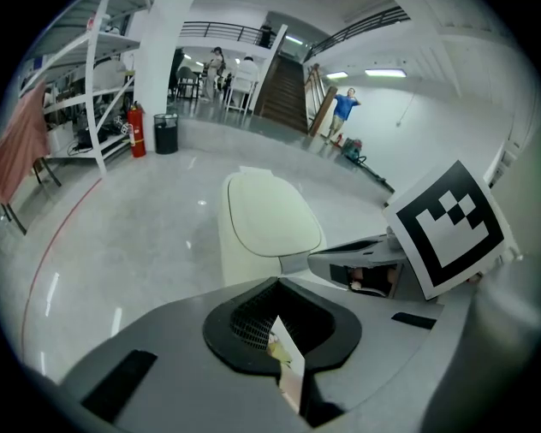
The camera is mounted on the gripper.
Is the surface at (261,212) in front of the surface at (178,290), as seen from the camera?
Yes.

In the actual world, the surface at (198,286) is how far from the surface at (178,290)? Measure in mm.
77 millimeters.

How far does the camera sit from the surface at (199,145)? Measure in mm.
1100 millimeters.

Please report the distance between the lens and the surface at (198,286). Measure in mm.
428 millimeters.

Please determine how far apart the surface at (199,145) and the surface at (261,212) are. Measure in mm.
1288 millimeters.

